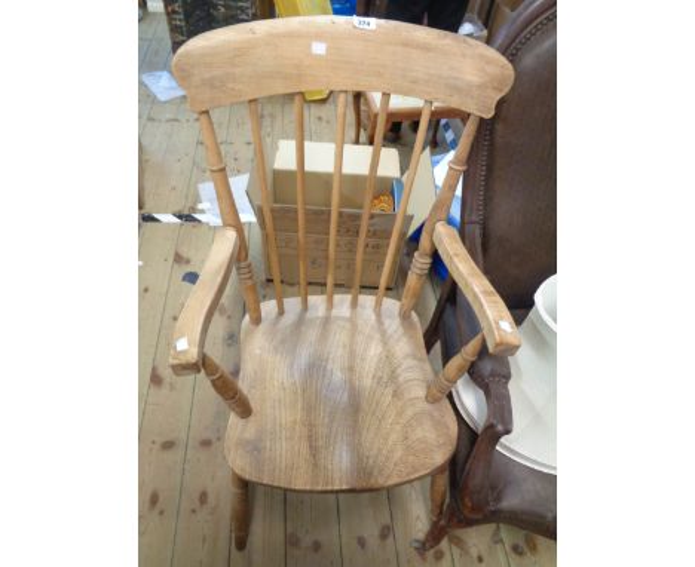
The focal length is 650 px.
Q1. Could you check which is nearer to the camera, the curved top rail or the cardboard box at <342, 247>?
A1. curved top rail

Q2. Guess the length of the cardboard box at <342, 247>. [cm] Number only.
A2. 39

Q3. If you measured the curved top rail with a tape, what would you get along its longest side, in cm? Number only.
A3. 53

